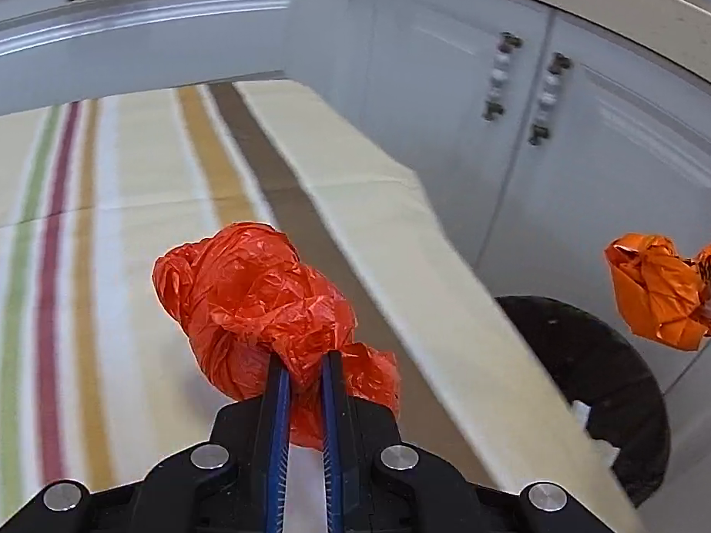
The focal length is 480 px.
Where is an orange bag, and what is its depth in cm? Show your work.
Position in the image: (239, 291)
Edge pixels: (217, 387), (334, 287)
Size in the image = sqrt((334 - 217)**2 + (387 - 287)**2) = 154 px
Actual size ~ 4.3 cm
Distance = focal length * actual size / size in the image = 480 * 4.3 / 154 = 13.4 cm
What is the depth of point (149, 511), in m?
0.063
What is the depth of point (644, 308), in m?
0.160
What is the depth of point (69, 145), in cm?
35.2
